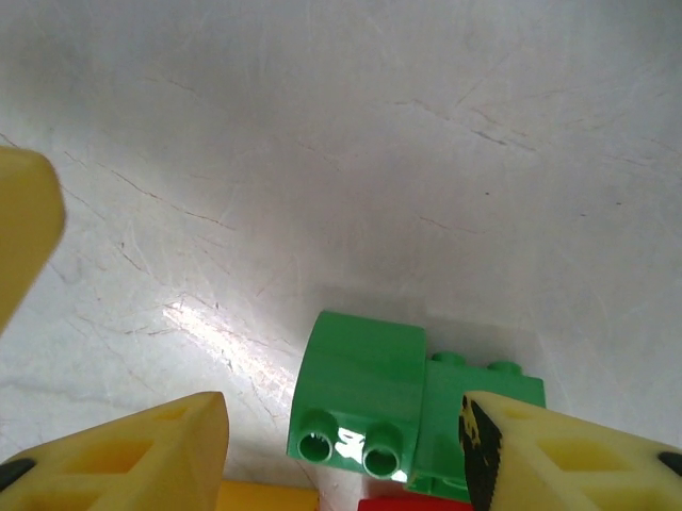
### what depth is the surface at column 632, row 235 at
0.112 m

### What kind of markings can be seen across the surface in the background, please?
Thin scratches and small specks

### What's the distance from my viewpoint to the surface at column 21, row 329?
0.147 m

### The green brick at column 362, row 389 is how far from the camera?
0.105 m

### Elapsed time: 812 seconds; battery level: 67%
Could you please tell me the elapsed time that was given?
812 seconds

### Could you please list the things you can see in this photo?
There are green toy bricks, a red piece, an orange-yellow piece and yellow gripper parts on a pale surface.

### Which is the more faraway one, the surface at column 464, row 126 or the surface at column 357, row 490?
The surface at column 357, row 490

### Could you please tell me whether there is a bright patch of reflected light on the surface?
Yes, there is a bright patch of reflected light on the surface.

